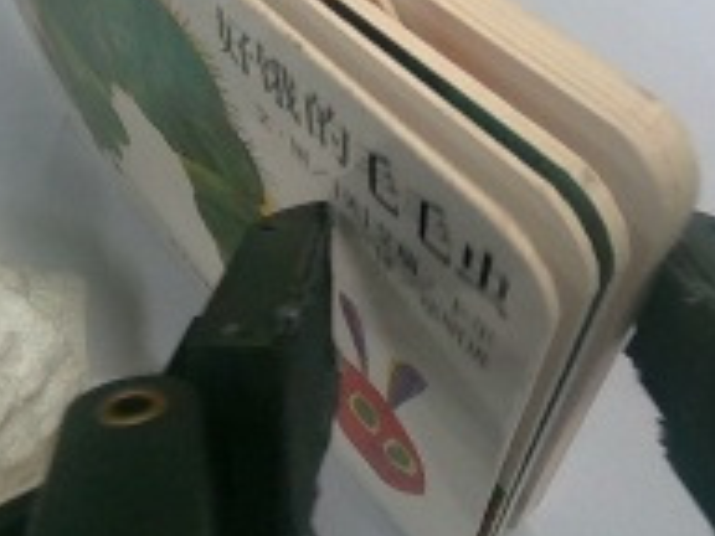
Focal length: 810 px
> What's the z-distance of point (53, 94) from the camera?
259 mm
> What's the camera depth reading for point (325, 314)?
91 mm
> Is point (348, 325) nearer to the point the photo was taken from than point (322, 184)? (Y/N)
N
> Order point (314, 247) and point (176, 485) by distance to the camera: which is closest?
Point (176, 485)
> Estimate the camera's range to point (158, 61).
138 mm
